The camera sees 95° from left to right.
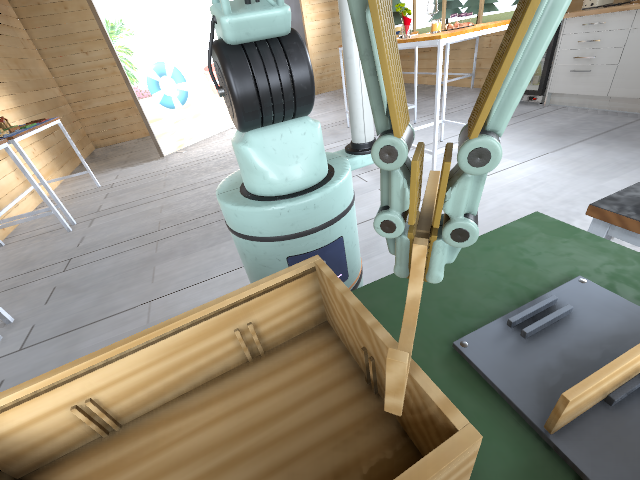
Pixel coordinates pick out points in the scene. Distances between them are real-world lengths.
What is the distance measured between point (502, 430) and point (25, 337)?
2.327 metres

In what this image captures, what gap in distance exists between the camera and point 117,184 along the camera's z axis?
149.26 inches

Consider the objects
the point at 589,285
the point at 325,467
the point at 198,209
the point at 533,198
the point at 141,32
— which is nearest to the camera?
the point at 325,467

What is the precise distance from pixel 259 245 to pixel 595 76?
423.4cm

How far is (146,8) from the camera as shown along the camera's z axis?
13.025 feet

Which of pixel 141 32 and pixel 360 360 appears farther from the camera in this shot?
pixel 141 32

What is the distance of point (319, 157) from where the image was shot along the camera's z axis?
21.38 inches

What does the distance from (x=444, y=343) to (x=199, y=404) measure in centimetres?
27.6

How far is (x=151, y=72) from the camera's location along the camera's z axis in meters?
4.159

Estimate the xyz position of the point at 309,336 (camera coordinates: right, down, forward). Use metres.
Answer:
(-0.013, 0.119, 0.365)

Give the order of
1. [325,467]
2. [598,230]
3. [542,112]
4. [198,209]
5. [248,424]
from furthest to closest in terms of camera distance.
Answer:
[542,112] > [198,209] > [598,230] > [248,424] > [325,467]

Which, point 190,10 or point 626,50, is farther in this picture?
point 190,10

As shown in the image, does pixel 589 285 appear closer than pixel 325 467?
No

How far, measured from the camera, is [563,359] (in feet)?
0.954

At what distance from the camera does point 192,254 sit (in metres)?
2.102

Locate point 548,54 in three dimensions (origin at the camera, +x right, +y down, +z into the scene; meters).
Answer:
(2.590, -2.102, 3.353)

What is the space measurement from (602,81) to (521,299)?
411.2 centimetres

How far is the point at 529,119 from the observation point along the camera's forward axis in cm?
329.1

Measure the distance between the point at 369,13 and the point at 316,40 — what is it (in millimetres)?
7934

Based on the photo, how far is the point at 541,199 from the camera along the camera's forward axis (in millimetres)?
1961

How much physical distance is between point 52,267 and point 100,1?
3368 mm

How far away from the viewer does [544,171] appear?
226.6 cm

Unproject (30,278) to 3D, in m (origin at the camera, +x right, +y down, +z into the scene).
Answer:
(-2.145, 0.285, 2.193)
